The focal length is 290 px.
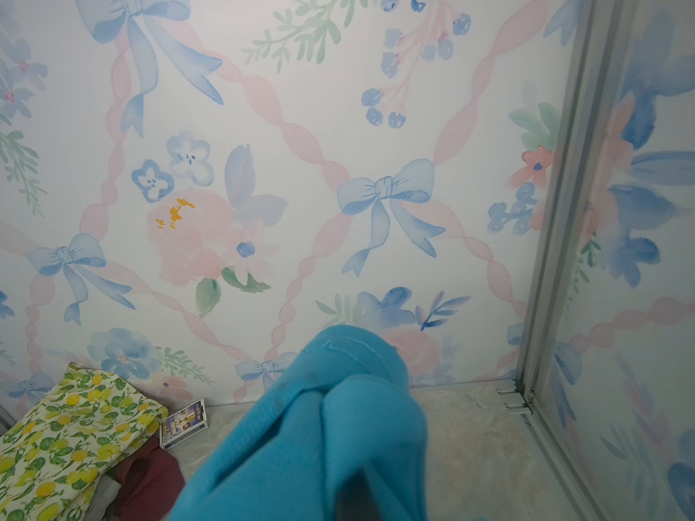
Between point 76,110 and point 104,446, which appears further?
point 104,446

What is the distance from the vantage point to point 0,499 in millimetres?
377

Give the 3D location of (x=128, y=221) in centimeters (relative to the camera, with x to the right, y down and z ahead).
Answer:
(-35.9, -6.0, 44.7)

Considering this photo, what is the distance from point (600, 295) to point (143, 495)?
76.8 cm

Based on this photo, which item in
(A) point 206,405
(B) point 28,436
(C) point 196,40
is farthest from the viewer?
(A) point 206,405

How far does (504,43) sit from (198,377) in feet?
2.414

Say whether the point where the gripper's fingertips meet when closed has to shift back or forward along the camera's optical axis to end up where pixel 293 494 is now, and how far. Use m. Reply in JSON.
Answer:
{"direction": "back", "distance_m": 0.034}

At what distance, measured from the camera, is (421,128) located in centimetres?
40.5

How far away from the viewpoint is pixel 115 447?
1.570 feet

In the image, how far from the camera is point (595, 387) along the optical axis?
1.493 ft

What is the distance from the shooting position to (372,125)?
1.315 ft

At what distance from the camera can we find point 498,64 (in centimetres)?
37.4

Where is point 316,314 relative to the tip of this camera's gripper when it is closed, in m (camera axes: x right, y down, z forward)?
(-0.052, 0.044, 0.446)

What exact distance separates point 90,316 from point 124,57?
0.443 meters

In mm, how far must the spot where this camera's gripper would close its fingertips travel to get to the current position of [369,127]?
380

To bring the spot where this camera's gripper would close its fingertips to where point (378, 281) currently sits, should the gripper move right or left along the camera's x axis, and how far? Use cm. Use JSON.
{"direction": "right", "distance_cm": 5.9}

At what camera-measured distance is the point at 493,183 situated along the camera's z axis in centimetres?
44.3

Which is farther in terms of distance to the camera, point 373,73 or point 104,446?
point 104,446

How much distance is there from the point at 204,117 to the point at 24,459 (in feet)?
1.907

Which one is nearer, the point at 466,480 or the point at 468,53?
the point at 468,53

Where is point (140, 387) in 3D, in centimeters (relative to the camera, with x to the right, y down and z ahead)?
(-46.4, 26.5, 61.0)

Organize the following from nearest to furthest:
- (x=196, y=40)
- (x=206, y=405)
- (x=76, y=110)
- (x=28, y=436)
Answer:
(x=196, y=40), (x=76, y=110), (x=28, y=436), (x=206, y=405)

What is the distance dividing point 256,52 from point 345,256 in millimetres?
295

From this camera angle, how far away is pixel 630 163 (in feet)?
1.166

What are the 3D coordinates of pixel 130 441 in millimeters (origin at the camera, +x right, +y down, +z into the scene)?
(-397, 310, 498)

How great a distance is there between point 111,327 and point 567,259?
804mm

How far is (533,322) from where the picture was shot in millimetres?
532
